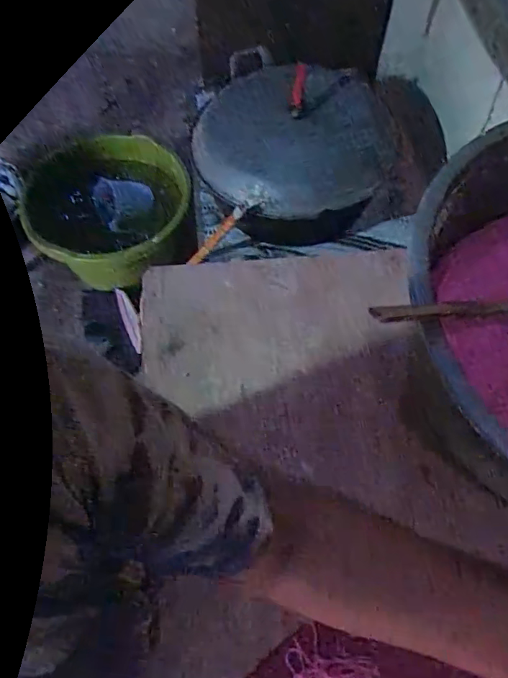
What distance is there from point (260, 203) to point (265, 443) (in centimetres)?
72.2

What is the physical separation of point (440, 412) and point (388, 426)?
0.179ft

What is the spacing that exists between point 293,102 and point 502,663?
3.919ft

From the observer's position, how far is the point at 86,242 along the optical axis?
1926 millimetres

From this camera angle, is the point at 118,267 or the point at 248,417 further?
the point at 118,267

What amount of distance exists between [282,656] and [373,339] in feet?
1.042

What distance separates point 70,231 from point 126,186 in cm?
27.3

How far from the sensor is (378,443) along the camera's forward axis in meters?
0.551

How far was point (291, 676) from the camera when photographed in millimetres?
455

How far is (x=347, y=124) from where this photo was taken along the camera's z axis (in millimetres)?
1262

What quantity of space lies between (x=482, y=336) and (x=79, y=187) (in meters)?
1.658

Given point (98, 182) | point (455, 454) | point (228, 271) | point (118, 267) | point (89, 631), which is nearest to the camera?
point (89, 631)

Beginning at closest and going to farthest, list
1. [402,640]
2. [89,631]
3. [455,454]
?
[89,631] → [402,640] → [455,454]

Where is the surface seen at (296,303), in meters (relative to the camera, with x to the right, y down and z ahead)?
(0.051, -0.042, 0.623)

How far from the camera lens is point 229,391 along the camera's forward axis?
58.1 centimetres

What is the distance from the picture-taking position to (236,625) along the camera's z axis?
467 millimetres

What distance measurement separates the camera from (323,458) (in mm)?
560

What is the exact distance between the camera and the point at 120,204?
1.852 m

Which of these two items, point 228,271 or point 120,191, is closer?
point 228,271

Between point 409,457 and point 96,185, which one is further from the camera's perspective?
point 96,185

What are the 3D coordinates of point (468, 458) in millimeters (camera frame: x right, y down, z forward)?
(213, 118, 524)

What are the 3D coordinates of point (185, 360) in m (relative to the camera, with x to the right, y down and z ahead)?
(-0.079, 0.025, 0.604)

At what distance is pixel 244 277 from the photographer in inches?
25.19
